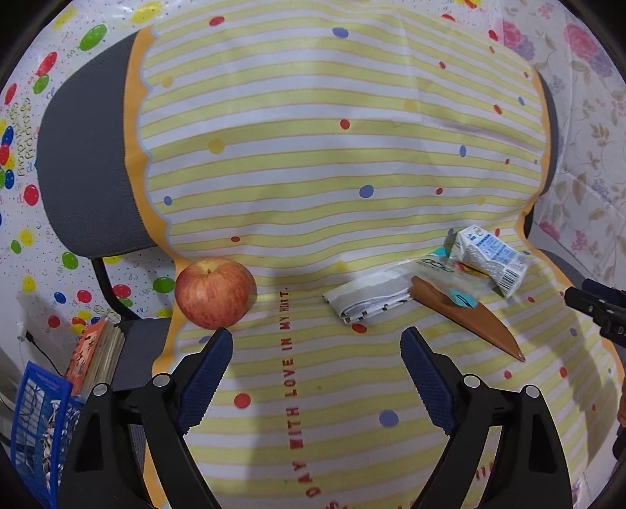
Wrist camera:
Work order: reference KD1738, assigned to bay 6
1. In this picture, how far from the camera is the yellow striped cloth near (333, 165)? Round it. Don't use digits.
Eight inches
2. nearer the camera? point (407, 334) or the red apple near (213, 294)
Point (407, 334)
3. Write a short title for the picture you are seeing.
Still Life on a Draped Chair
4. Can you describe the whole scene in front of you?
A yellow and white striped cloth with colourful dots is draped over a dark chair, with an apple, a small white and blue carton, a clear and silvery packet and a brown pointed item lying on it. A blue basket and some books or booklets are off to the left, and patterned sheets hang behind the chair. Black gripper fingers reach in from the bottom.
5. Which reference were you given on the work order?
KD1738
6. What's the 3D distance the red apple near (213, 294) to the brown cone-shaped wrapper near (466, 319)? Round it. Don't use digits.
Nine inches
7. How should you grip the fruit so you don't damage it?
Close the fingers gently around its sides and use only enough force to keep it from slipping, since it can bruise.
